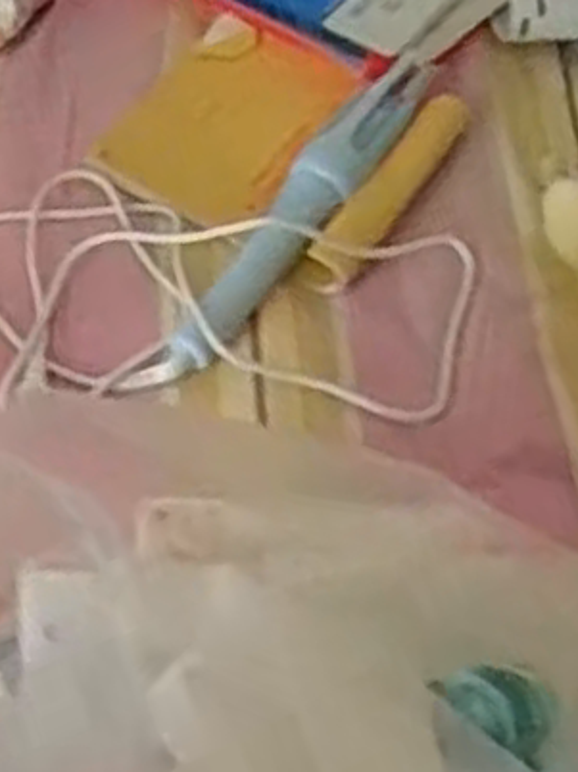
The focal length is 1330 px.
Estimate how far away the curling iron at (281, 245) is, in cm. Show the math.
Edges: (418, 62), (152, 386)
Physical size parallel to the image plane: about 28.3 cm
Apparent size = sqrt((418 - 152)^2 + (386 - 62)^2) = 419 px
Depth = focal length * physical size / apparent size = 1330 * 28.3 / 419 = 89.8 cm
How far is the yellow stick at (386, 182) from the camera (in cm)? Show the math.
Edges: (458, 96), (313, 288)
Physical size parallel to the image plane: about 16.6 cm
Apparent size = sqrt((458 - 313)^2 + (288 - 96)^2) = 241 px
Depth = focal length * physical size / apparent size = 1330 * 16.6 / 241 = 91.6 cm
